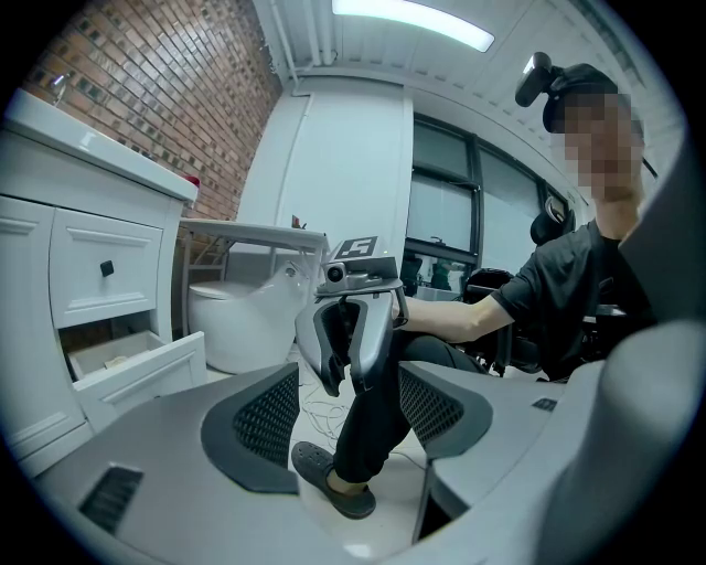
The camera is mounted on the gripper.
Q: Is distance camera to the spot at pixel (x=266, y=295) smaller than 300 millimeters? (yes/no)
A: No.
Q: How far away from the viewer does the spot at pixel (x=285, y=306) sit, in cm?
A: 71.7 centimeters.
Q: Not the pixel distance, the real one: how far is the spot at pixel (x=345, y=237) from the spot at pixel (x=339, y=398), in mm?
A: 996 millimeters.
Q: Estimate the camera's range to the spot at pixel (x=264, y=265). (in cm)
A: 112.9 centimeters.
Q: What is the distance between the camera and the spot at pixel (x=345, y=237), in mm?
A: 1178 millimeters.
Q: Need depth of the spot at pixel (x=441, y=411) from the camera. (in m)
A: 0.063 meters.
